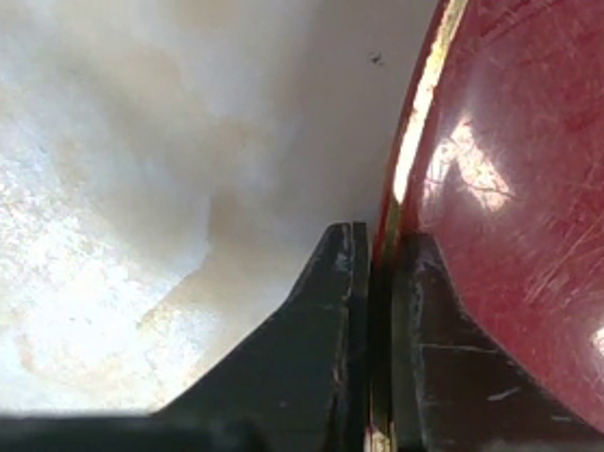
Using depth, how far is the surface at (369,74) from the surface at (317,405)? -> 72 mm.
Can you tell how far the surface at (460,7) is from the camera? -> 131 mm.
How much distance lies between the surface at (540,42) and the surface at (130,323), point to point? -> 79 mm.
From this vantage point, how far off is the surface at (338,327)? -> 102 mm.
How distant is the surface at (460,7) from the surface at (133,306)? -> 70 mm.
